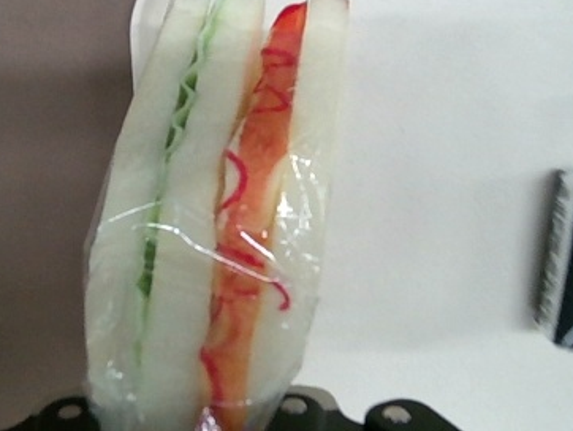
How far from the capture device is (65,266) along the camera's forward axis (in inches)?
11.33

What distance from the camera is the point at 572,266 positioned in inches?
10.25

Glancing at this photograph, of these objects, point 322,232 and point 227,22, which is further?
point 227,22

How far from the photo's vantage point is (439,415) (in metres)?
0.116

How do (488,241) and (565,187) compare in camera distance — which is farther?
(488,241)

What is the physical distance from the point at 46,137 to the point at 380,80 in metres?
0.147

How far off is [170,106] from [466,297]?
0.616 feet

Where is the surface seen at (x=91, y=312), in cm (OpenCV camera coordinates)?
(-4.3, 2.1, 13.5)

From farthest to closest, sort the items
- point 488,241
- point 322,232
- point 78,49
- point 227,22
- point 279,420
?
1. point 488,241
2. point 78,49
3. point 227,22
4. point 322,232
5. point 279,420

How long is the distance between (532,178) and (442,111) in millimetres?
51

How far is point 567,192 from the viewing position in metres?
0.259

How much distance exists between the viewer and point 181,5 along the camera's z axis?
17.7 cm

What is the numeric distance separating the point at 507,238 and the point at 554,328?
4.2 centimetres

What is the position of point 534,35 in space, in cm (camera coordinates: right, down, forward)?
(10.2, -7.4, 24.8)

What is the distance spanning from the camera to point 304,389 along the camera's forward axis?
0.133 meters

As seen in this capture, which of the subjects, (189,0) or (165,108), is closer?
(165,108)

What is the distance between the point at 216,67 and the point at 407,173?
0.131 meters

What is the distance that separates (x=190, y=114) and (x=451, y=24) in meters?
0.141

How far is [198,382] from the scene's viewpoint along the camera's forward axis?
4.98 inches

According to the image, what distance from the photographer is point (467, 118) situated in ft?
0.853

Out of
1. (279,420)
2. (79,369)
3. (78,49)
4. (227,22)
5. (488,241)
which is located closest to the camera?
(279,420)

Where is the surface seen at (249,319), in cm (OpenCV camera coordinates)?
(-0.8, 2.2, 13.2)

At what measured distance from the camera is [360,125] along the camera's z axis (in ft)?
0.858
